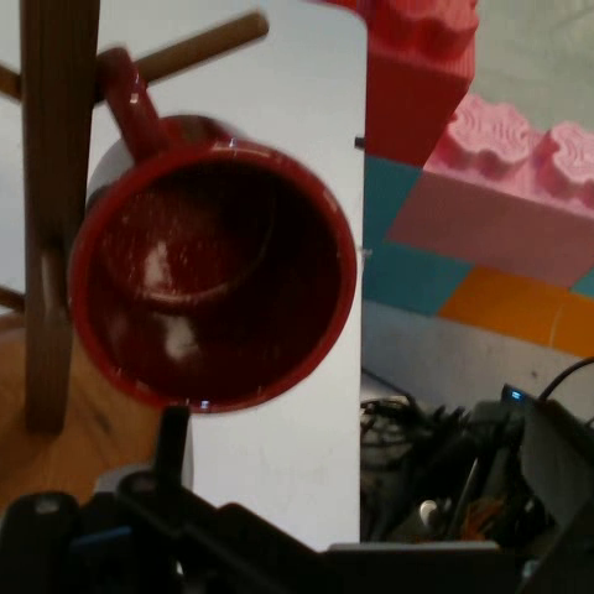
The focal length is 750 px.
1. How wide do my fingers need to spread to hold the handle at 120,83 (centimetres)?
1.3 centimetres
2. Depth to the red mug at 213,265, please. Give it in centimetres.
34.0 centimetres
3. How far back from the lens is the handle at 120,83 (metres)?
0.242 metres
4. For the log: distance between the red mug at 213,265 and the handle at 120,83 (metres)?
0.116 metres
